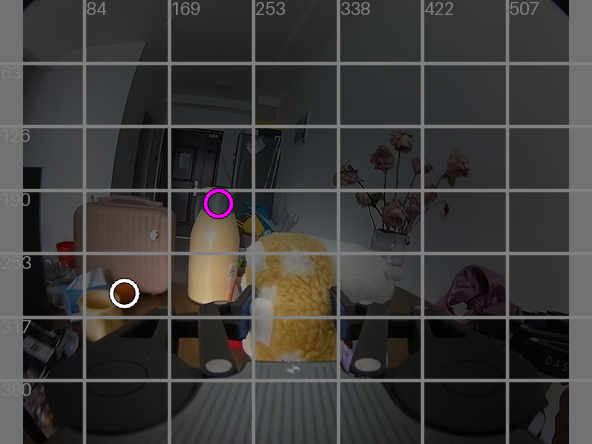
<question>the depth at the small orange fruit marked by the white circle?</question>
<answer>51.2 cm.</answer>
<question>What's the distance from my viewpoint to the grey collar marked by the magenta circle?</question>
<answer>63.5 cm.</answer>
